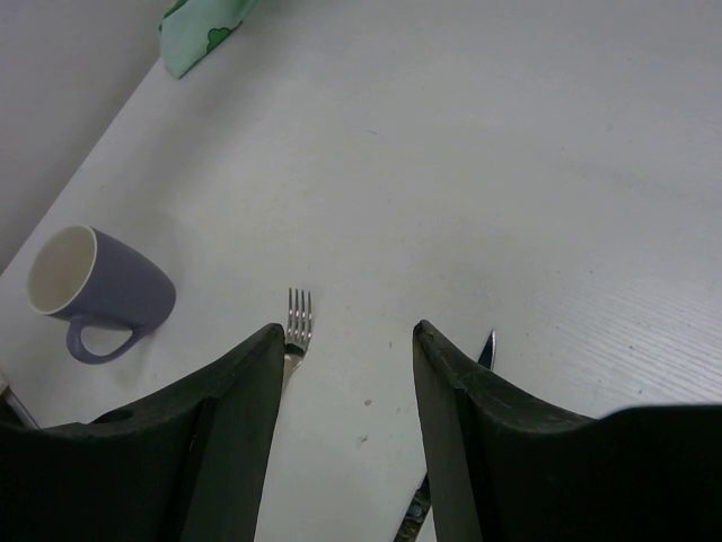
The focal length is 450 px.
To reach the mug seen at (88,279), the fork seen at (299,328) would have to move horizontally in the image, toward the left.
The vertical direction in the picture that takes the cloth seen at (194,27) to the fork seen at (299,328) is down.
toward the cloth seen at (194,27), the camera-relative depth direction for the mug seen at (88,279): farther
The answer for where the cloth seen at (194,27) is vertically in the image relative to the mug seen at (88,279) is up.
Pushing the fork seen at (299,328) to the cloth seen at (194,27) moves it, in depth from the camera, farther
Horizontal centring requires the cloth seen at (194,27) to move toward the right.
